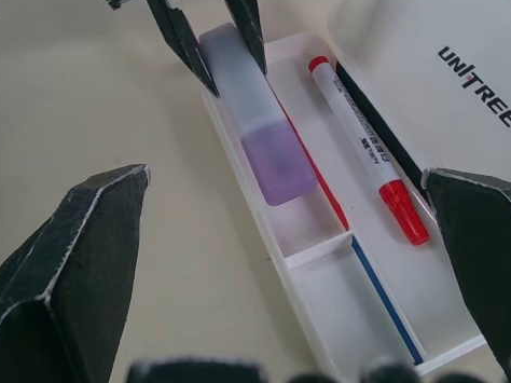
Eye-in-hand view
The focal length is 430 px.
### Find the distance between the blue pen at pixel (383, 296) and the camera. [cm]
around 19 cm

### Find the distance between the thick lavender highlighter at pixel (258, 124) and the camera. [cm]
around 21 cm

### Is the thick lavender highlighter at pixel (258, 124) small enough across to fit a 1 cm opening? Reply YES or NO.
NO

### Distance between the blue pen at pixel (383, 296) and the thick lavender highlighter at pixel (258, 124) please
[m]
around 0.10 m

